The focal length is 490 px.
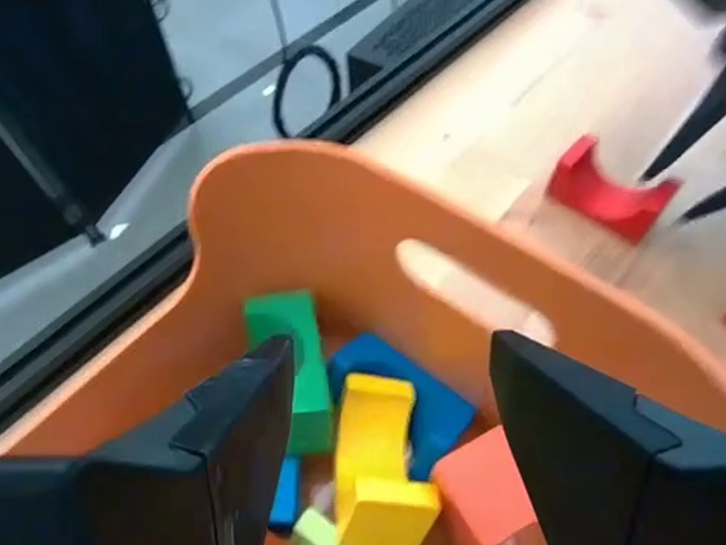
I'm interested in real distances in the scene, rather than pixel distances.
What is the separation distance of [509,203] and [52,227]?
4.265ft

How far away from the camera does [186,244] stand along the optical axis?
270mm

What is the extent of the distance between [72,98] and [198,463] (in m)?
1.380

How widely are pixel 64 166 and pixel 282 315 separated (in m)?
1.255

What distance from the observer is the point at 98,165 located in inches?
51.11

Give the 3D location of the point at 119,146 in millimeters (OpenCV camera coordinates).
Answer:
(-683, -352, 1353)

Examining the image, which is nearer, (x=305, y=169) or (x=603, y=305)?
(x=603, y=305)

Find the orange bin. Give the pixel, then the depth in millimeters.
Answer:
(309, 197), 177 millimeters

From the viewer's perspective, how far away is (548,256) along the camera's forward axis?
0.139 m

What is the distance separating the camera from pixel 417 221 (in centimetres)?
16.1

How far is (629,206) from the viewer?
0.287 m

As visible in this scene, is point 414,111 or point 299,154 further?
point 414,111

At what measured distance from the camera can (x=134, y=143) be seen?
140.9cm

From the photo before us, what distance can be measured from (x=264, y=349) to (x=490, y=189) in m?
0.246

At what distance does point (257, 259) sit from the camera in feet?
0.641

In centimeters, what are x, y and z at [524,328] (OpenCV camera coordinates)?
(8.3, 2.9, 25.9)

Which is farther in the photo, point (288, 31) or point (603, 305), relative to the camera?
point (288, 31)

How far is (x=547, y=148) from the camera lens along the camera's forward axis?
0.332 m
